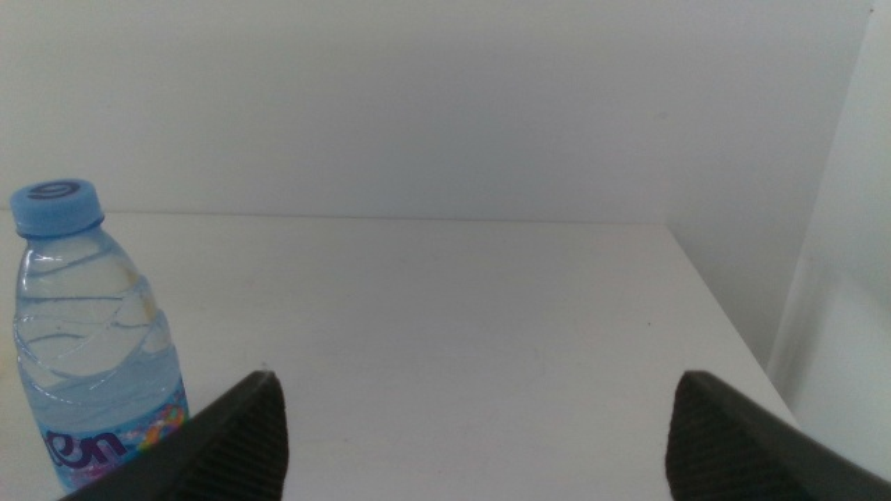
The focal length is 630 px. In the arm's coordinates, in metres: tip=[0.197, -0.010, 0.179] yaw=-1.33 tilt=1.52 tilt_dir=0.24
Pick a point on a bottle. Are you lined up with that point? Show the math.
Bottle: pixel (98, 350)
Going straight down, the gripper lands: below the image
Gap right in the image: about -0.156 m
Gap up in the image: about 0.134 m
Image right, in the arm's axes = (cos(yaw), sin(yaw)) = (cos(-1.33), sin(-1.33)) = (0.238, -0.971)
Image up, in the arm's axes = (-sin(yaw), cos(yaw)) = (0.971, 0.238)
Move = gap right * image right + gap up * image up = -0.156 * (0.238, -0.971) + 0.134 * (0.971, 0.238) = (0.093, 0.183) m
New position = tip + move = (0.197, -0.010) + (0.093, 0.183) = (0.290, 0.173) m
Distance to move = sqrt(0.093^2 + 0.183^2) = 0.205 m
Lined up (within 0.02 m)? 0.205 >= 0.02, so no
